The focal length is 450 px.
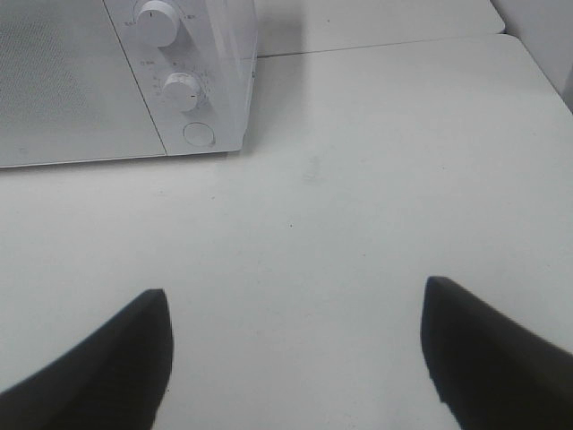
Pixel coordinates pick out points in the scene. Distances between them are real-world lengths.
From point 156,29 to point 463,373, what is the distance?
15.69 inches

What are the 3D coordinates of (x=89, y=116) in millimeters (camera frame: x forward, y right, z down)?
(508, -222, -94)

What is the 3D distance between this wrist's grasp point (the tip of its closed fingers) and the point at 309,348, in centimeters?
27.2

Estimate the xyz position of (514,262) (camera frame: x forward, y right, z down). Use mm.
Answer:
(416, 210, 58)

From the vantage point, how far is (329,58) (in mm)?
684

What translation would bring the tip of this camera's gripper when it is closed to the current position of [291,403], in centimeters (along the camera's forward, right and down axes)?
(22.7, 0.3, 12.6)

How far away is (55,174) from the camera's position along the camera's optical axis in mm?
551

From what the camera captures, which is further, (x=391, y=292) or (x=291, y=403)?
(x=391, y=292)

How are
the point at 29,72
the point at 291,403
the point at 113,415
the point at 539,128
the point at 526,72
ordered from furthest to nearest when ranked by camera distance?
the point at 526,72
the point at 539,128
the point at 29,72
the point at 291,403
the point at 113,415

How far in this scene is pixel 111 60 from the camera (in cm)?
45.6

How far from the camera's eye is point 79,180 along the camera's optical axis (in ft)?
1.772

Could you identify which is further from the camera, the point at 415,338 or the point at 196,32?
the point at 196,32

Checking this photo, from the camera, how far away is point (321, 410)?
0.342 m

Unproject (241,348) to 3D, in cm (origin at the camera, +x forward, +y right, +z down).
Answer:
(38.1, -3.8, 12.7)

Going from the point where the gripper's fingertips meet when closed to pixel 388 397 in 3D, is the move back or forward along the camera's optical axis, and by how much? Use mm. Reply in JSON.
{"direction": "forward", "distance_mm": 223}

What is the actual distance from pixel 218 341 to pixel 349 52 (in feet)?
1.603

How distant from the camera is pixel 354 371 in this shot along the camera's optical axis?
0.359 m

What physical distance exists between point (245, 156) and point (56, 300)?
10.00 inches

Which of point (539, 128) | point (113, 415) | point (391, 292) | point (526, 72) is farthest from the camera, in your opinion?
point (526, 72)

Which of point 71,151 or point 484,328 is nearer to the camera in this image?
point 484,328

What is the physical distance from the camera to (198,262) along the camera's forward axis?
44.5cm

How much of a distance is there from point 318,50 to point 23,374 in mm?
691

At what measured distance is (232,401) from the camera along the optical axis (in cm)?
35.3

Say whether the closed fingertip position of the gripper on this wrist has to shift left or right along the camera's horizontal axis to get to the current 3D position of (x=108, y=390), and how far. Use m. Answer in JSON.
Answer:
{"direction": "left", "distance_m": 0.035}

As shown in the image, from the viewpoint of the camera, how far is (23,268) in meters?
0.459

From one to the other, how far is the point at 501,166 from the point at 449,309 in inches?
17.38

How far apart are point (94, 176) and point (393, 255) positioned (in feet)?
1.187
